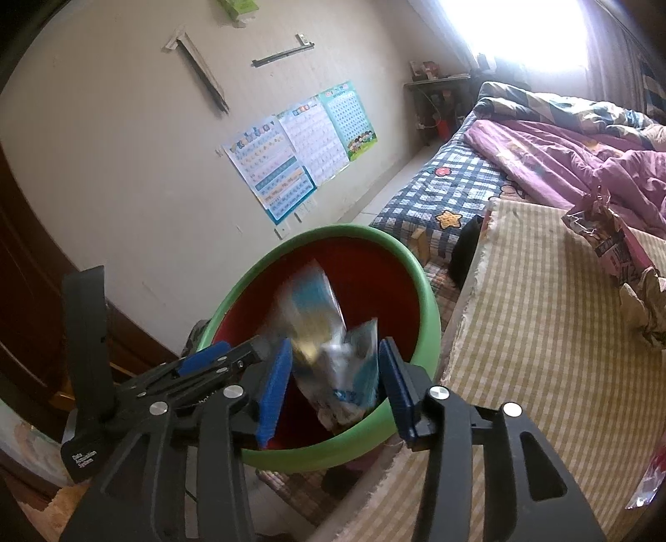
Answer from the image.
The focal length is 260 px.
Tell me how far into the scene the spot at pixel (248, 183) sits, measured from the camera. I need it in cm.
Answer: 130.4 cm
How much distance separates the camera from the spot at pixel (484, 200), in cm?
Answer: 77.6 cm
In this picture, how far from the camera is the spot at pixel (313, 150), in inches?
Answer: 60.2 in
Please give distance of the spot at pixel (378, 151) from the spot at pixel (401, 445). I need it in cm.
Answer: 217.8 cm
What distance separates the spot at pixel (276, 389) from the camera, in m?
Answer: 0.088 m
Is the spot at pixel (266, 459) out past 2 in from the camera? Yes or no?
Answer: yes
